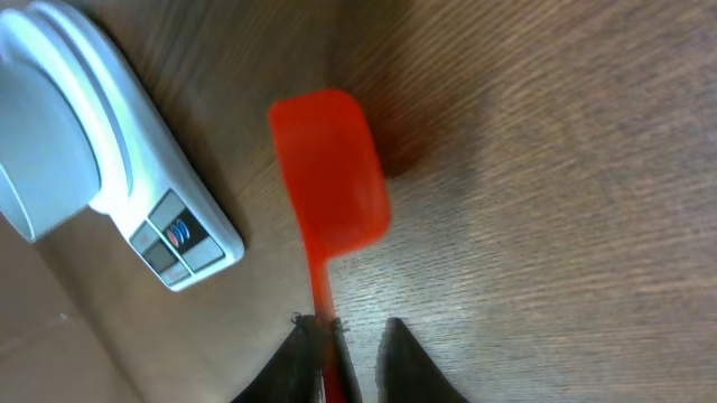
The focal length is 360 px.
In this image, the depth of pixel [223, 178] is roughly 9.1in.
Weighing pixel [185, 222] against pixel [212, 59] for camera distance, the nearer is pixel [212, 59].
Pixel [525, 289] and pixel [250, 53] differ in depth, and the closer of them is pixel [525, 289].
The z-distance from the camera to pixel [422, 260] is 6.3in.
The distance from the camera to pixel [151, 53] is 8.8in.
